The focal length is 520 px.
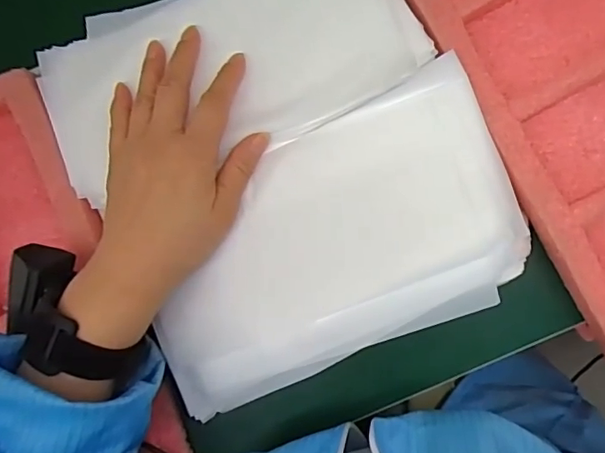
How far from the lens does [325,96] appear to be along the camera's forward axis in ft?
1.127

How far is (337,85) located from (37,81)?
20.4cm

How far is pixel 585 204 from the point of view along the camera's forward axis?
0.326 meters

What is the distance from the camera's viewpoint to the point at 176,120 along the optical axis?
1.082 ft

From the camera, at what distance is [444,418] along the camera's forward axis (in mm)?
305

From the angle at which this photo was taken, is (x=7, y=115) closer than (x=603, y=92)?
No

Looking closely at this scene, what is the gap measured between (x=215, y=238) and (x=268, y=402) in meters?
0.137

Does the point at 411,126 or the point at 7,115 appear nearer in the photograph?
the point at 411,126

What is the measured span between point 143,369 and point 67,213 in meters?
0.117

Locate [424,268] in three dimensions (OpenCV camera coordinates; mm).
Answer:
(83, 28, 339)

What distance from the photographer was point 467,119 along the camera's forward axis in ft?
1.069

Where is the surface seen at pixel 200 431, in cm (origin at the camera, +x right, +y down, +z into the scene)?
(-6.9, 14.3, 37.7)

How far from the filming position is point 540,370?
0.506 m

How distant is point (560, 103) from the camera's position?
339mm

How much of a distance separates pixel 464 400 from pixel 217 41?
0.339m

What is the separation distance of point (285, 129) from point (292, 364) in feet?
0.503

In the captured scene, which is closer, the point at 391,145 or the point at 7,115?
the point at 391,145

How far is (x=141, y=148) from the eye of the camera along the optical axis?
32.9 cm

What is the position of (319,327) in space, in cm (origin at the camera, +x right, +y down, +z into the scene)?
(1.3, 6.6, 34.3)

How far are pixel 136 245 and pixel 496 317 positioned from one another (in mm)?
338

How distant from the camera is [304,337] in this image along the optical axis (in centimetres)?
34.2
